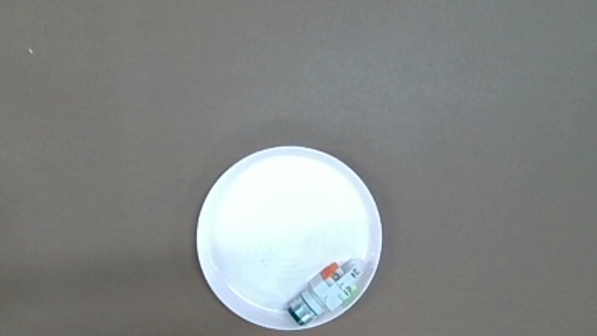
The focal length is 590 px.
> Edge to edge, how wide is the plate?
[1] 18 cm [2] 8 cm
1
